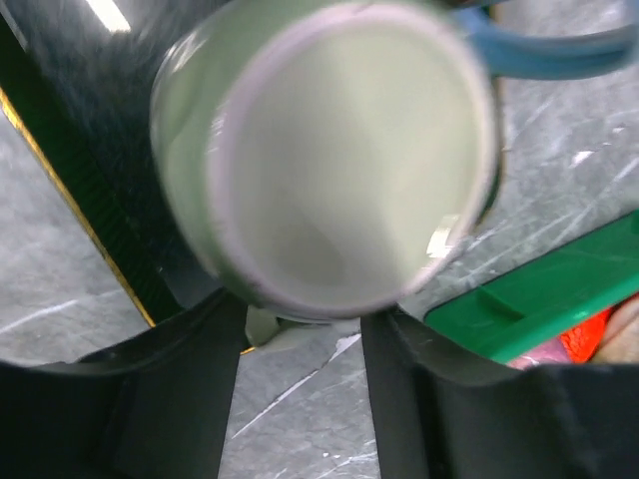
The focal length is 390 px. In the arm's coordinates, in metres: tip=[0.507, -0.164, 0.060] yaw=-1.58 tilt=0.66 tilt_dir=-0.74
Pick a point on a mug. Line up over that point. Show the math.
Mug: at (324, 130)
Going straight down, the gripper lands at: (264, 246)
Error right in the image ≈ -0.007 m (as if seen from straight overhead; perspective puts the point's pixel right of the landing spot)
Error up in the image ≈ 0.063 m
Image right, in the arm's axes = (cos(yaw), sin(yaw)) = (cos(-1.58), sin(-1.58)) = (-0.009, -1.000)
Image up, in the arm's axes = (-sin(yaw), cos(yaw)) = (1.000, -0.009)
Move = error right × image right + error up × image up = -0.007 × (-0.009, -1.000) + 0.063 × (1.000, -0.009) = (0.063, 0.006) m
New position = tip + move = (0.507, -0.164) + (0.063, 0.006) = (0.570, -0.158) m
Length of the move = √(0.063² + 0.006²) = 0.063 m
Already lined up (within 0.02 m)? 0.063 ≥ 0.02, so no
